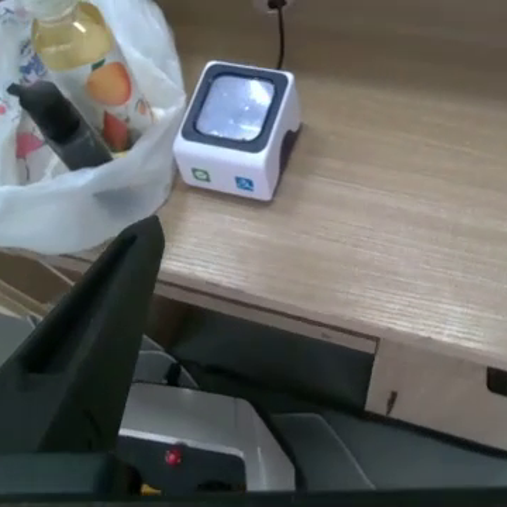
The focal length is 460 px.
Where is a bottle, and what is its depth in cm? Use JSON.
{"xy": [73, 140], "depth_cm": 38.0}
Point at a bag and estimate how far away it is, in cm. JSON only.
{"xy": [48, 210], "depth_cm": 37.6}
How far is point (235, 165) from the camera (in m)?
0.418
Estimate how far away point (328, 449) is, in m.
0.978
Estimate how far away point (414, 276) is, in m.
0.415
